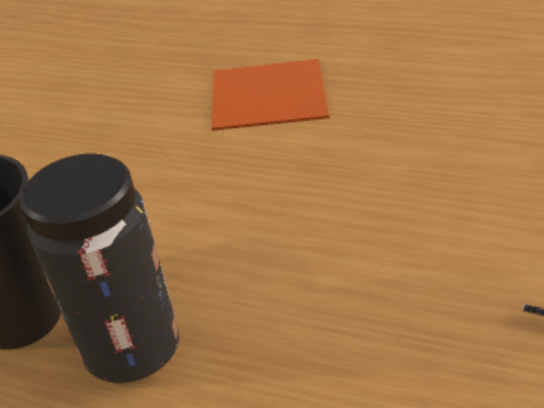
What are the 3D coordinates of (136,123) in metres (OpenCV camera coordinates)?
(-0.119, -0.071, 0.636)

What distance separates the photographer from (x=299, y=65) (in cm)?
68.0

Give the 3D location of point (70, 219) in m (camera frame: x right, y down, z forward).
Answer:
(-0.094, 0.007, 0.334)

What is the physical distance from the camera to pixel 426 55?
2.224 ft

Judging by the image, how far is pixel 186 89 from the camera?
0.672 meters

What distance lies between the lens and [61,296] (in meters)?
0.370

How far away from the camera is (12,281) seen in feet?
1.334

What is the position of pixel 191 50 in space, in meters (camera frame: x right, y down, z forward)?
(-0.082, -0.154, 0.732)

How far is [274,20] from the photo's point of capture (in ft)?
2.515

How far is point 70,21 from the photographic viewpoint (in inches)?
32.13

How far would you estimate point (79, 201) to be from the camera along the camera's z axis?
34.2 cm

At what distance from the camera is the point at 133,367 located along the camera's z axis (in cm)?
40.0
